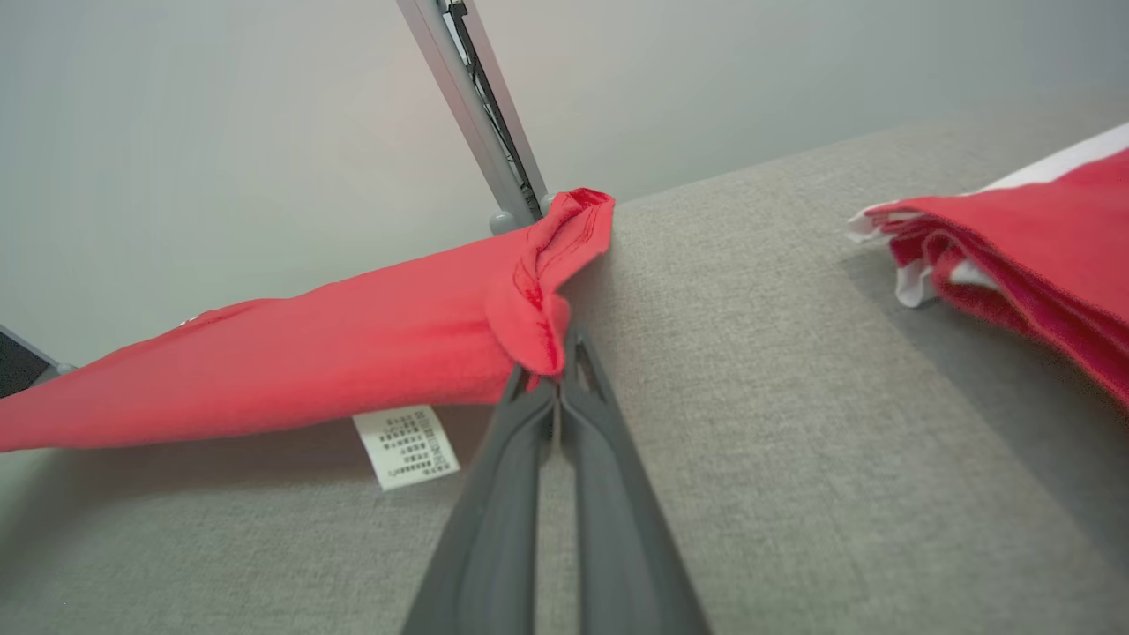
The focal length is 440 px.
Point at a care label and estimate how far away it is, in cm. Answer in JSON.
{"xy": [406, 445], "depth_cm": 13.0}
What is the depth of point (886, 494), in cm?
11.4
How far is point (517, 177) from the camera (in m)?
0.601
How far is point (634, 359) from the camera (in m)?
0.177
